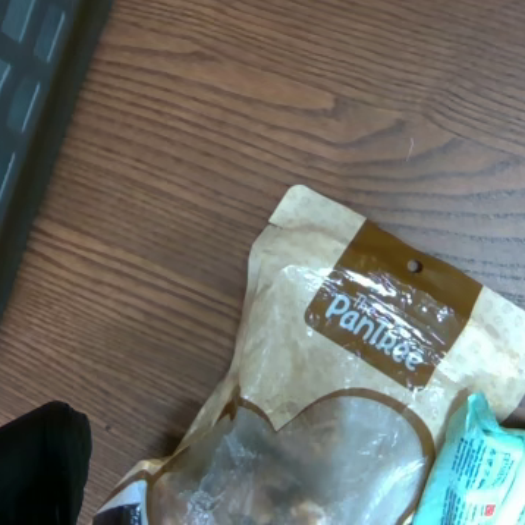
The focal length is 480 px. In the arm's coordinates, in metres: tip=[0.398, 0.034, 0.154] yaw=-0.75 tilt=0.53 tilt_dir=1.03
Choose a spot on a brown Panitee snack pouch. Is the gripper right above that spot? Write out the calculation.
Brown Panitee snack pouch: at (377, 336)
Going straight down, the gripper lands at: (340, 348)
Error right in the picture ~ 0.018 m
Error up in the picture ~ 0.006 m
Picture right, in the arm's axes = (cos(yaw), sin(yaw)) = (cos(-0.75), sin(-0.75)) = (0.732, -0.682)
Picture up, in the arm's axes = (-sin(yaw), cos(yaw)) = (0.682, 0.732)
Move = error right * picture right + error up * picture up = 0.018 * (0.732, -0.682) + 0.006 * (0.682, 0.732) = (0.017, -0.008) m
New position = tip + move = (0.398, 0.034) + (0.017, -0.008) = (0.415, 0.026) m
Distance to move = sqrt(0.017**2 + (-0.008)**2) = 0.019 m
Lined up (within 0.02 m)? 0.019 < 0.02, so yes
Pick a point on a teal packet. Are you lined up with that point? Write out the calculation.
Teal packet: at (486, 490)
Going straight down, the gripper lands at: (340, 348)
Error right in the picture ~ 0.066 m
Error up in the picture ~ -0.061 m
Picture right, in the arm's axes = (cos(yaw), sin(yaw)) = (cos(-0.75), sin(-0.75)) = (0.732, -0.682)
Picture up, in the arm's axes = (-sin(yaw), cos(yaw)) = (0.682, 0.732)
Move = error right * picture right + error up * picture up = 0.066 * (0.732, -0.682) + (-0.061) * (0.682, 0.732) = (0.007, -0.090) m
New position = tip + move = (0.398, 0.034) + (0.007, -0.090) = (0.405, -0.056) m
Distance to move = sqrt(0.007**2 + (-0.090)**2) = 0.090 m
Lined up (within 0.02 m)? 0.090 >= 0.02, so no
